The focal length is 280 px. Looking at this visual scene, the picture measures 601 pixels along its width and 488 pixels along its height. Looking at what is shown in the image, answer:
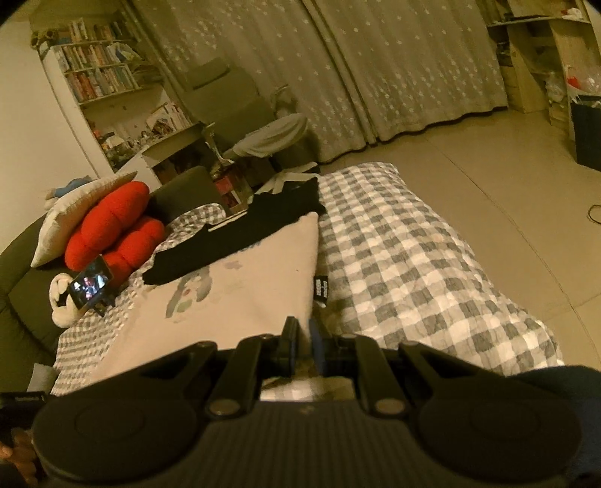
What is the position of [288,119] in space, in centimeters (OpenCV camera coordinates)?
(-10.9, -83.3, 152.8)

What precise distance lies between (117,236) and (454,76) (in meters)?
2.206

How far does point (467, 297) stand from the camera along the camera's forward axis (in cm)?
22.0

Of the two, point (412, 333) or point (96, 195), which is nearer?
point (412, 333)

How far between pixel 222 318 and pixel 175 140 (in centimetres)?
162.9

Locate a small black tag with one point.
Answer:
[320,291]

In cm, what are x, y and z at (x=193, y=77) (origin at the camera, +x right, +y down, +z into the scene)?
(-81.0, -129.6, 157.9)

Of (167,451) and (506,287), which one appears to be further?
(506,287)

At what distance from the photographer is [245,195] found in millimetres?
2284

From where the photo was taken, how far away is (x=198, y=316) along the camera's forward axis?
1.076ft

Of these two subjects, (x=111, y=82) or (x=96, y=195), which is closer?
(x=96, y=195)

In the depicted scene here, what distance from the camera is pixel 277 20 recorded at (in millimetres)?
1428

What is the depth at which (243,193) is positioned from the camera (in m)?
2.268

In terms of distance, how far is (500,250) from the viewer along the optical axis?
74.6 cm

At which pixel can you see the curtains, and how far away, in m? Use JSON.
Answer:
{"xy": [375, 67], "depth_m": 1.576}

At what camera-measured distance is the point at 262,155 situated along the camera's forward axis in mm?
1465

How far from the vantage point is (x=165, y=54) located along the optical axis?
161.5cm

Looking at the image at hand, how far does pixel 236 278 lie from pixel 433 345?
0.843ft

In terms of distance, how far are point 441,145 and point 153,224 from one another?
1.640 m
